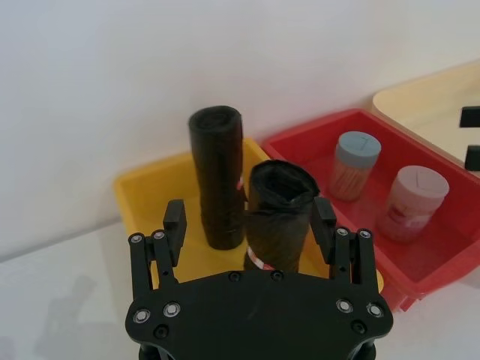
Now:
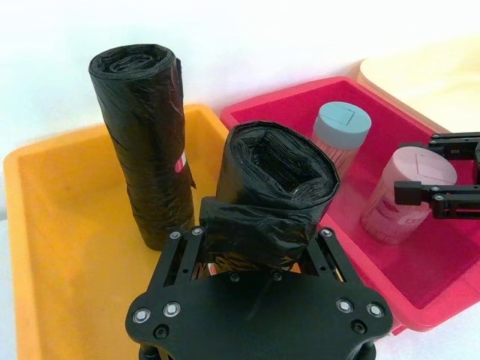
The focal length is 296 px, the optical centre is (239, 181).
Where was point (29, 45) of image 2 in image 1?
[136, 109]
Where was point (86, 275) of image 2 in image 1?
hidden
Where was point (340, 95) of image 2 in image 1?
[356, 125]
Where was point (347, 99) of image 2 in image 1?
[362, 128]
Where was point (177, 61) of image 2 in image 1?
[240, 117]
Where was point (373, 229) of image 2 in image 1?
[387, 231]
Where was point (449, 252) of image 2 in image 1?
[452, 249]
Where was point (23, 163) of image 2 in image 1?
[123, 187]
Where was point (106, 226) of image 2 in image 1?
hidden
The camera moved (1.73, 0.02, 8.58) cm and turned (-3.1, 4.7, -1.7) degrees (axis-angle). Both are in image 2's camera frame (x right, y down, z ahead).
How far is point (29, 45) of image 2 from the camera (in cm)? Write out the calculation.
In image 1: (136, 109)
Lens distortion: small
Without the rotation = (136, 109) rotated by (3.1, -4.7, 1.7) degrees = (109, 86)
Disparity in x = 109 - 29 = 80 px
Pixels from centre = 109 - 239 = -130 px
Depth = (focal length * move right - pixels from centre * move ahead) / disparity = (296 * 1.73 - (-130) * 8.58) / 80 = (512.08 - (-1115.4)) / 80 = 1627.48 / 80 = 20.3 cm
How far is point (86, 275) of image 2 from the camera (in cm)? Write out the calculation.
In image 1: hidden, so can't triangulate
Depth by eye: about 24.2 cm
